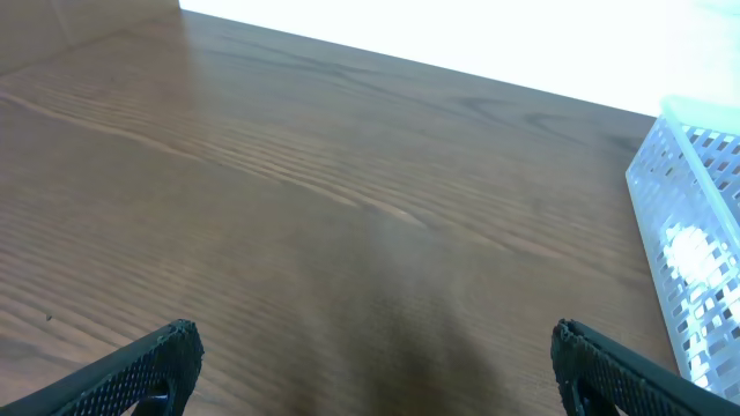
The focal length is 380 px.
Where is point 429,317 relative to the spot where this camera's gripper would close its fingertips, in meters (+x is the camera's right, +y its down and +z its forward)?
(0.041, 0.042, 0.167)

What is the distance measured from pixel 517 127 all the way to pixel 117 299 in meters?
0.445

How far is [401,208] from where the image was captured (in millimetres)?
340

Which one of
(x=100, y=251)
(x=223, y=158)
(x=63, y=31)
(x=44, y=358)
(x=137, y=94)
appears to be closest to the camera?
(x=44, y=358)

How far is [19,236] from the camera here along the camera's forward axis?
0.276 metres

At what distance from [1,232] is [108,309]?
118 mm

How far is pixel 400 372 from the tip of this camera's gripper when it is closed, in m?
0.154

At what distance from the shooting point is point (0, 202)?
29.7cm

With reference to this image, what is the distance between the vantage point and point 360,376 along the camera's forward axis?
8.97 inches

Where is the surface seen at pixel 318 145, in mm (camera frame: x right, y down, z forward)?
(-56, -67, 398)

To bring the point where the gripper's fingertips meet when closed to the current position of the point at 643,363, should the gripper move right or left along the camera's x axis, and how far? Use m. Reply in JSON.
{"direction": "right", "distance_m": 0.051}

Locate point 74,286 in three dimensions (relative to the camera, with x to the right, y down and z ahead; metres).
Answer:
(-0.201, 0.052, 0.251)

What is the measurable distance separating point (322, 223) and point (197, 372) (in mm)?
221

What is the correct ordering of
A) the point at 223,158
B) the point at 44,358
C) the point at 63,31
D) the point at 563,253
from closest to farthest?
the point at 44,358, the point at 563,253, the point at 223,158, the point at 63,31

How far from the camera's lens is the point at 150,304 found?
0.247 meters

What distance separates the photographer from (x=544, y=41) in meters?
0.516

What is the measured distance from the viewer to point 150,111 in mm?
412

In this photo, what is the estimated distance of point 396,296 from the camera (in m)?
0.272

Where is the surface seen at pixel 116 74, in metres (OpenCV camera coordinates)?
(-0.320, -0.168, 0.465)

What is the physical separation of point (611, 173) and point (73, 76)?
64.1 centimetres

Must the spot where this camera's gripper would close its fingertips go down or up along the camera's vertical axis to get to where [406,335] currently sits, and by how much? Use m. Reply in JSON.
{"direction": "down", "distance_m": 0.051}

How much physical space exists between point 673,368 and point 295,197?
310mm

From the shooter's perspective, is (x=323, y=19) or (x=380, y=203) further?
(x=323, y=19)

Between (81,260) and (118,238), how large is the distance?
27 millimetres

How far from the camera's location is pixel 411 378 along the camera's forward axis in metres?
0.230

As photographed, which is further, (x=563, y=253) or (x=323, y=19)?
(x=323, y=19)
